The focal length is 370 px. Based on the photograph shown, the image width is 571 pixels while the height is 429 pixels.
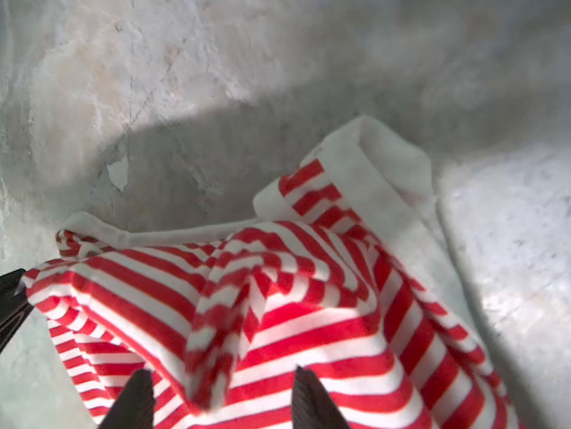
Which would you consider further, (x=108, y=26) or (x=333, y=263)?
(x=108, y=26)

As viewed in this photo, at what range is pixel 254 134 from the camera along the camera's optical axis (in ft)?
0.461

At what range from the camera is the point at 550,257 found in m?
0.121

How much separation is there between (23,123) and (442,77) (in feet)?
0.720

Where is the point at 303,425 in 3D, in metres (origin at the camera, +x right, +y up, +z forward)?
(0.003, -0.041, 0.084)

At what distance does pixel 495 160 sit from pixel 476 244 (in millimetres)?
25

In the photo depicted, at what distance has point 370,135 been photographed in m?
0.122

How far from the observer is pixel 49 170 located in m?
0.205

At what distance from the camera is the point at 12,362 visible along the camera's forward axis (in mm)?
349

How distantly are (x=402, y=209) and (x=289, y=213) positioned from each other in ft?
0.113

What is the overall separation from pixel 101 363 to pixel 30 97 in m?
0.142

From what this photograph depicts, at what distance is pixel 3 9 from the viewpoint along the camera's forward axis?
16.8 cm

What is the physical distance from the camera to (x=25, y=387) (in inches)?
14.22

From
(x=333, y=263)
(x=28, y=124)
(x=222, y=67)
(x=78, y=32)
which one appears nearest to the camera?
(x=333, y=263)

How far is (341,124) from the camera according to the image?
12.7cm

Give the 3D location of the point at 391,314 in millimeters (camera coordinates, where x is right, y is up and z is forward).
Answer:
(32, -29, 129)

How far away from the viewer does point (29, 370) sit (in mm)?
337

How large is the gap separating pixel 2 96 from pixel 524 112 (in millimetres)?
254

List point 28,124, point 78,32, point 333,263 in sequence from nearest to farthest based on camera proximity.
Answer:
point 333,263, point 78,32, point 28,124

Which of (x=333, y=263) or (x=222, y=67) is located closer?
(x=333, y=263)

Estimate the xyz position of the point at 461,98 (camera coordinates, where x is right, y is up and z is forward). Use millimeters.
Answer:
(48, 31, 112)

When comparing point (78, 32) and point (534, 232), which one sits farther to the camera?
point (78, 32)

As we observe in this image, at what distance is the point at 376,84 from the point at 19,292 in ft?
0.640
